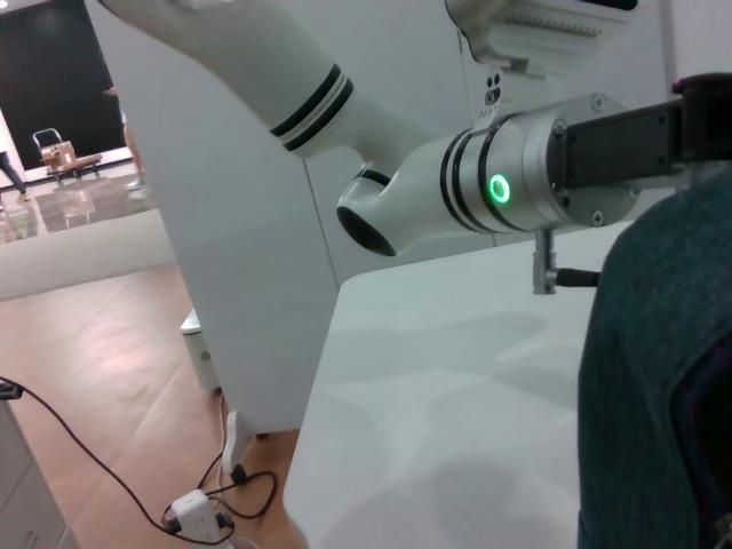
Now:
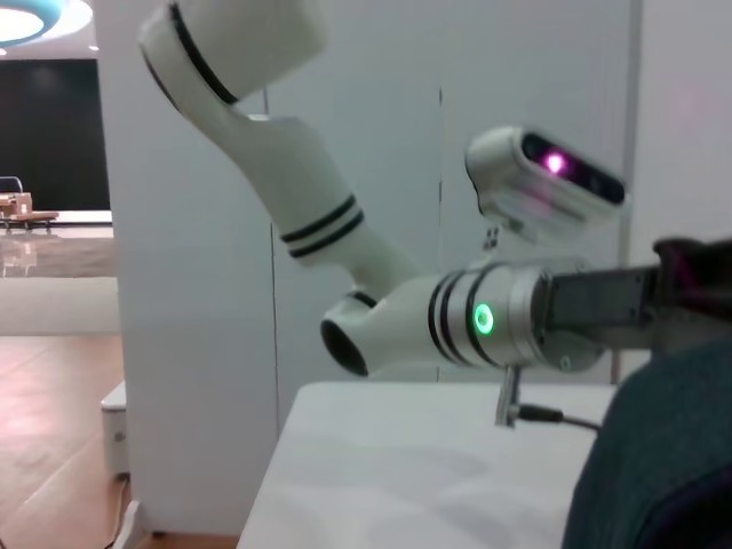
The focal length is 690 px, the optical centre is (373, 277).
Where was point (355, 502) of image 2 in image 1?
[407, 387]
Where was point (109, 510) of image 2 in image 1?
[213, 424]
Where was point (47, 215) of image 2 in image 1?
[91, 159]
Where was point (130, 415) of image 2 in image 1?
[206, 335]
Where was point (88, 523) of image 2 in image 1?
[196, 438]
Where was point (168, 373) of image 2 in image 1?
[231, 290]
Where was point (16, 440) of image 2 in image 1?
[115, 377]
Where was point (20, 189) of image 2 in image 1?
[59, 139]
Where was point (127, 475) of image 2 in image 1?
[220, 389]
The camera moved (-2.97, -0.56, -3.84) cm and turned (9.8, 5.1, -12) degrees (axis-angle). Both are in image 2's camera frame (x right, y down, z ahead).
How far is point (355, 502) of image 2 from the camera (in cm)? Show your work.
Match in image 1: (407, 387)
Lens distortion: small
With the camera's turn undone = (407, 387) rotated by (-9.8, -5.1, 12) degrees = (309, 510)
Shift in x = 309 - 355 = -46 px
Pixels from centre = 309 - 373 = -64 px
Depth = (focal length * move right - pixels from centre * move ahead) / shift = (690 * (-2.97) - (-64) * (-3.84)) / (-46) = (-2049.3 - 245.76) / (-46) = -2295.06 / (-46) = 49.9 cm
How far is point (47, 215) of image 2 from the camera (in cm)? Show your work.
Match in image 1: (91, 159)
Lens distortion: small
With the camera's turn undone = (91, 159) rotated by (-9.8, -5.1, 12) degrees = (43, 212)
Shift in x = 43 - 47 = -4 px, too small to triangulate
Estimated depth ≈ 601.6 cm
